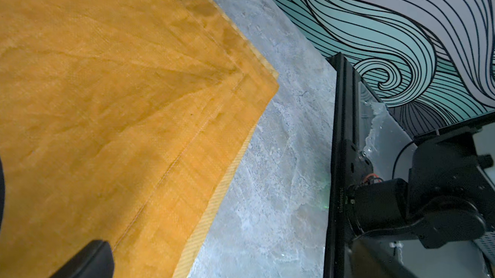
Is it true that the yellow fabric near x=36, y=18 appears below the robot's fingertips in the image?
Nope.

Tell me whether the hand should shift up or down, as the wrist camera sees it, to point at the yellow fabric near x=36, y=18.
Shift up.

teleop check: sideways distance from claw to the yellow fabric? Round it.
Estimate: 14 cm left.

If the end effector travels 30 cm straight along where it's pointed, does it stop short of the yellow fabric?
nope

